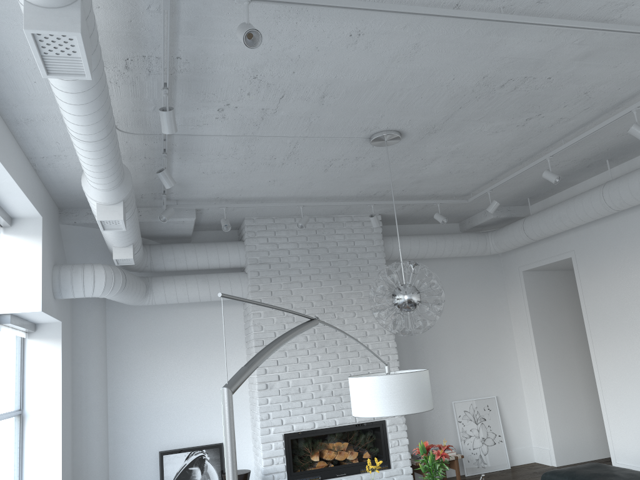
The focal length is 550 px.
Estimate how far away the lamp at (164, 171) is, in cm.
404.6
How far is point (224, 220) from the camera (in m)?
5.463
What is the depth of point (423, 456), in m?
6.438
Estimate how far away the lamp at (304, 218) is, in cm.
573.7
